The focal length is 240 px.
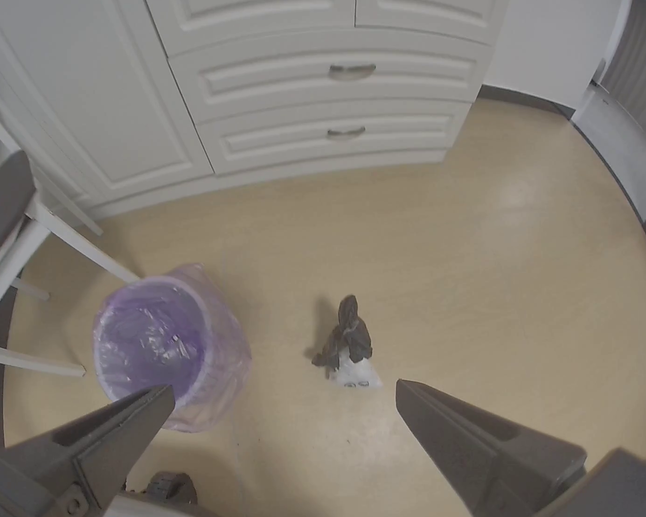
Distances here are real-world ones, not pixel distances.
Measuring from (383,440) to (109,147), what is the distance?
1007 millimetres

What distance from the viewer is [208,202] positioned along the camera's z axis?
0.723 meters

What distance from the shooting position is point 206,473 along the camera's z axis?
1.262ft

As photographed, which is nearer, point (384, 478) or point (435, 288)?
point (384, 478)

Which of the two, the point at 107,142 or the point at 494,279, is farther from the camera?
the point at 494,279

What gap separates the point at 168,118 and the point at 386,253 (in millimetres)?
669

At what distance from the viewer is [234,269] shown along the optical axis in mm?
620

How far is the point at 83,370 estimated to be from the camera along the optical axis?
0.432m

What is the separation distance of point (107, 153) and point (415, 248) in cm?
91.5

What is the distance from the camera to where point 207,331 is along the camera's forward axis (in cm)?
31.0

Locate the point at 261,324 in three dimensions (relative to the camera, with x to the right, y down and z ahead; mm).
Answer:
(-147, 160, 561)

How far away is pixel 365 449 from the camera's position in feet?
1.465

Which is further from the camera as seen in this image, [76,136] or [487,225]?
[487,225]

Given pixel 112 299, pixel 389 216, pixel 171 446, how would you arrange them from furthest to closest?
1. pixel 389 216
2. pixel 171 446
3. pixel 112 299

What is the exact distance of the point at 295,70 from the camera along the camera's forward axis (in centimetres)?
45.8

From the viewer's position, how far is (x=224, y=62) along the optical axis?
0.398 meters

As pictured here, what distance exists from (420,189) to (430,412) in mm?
816

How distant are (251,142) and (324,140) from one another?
0.209m

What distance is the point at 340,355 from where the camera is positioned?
1.492ft

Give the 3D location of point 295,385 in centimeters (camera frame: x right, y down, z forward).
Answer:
(-5.5, 28.5, 50.1)

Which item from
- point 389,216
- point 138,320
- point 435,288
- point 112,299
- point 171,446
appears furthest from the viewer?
point 389,216

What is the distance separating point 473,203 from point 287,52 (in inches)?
28.45

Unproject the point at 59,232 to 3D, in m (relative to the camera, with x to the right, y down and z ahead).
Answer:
(-0.465, -0.053, 0.273)
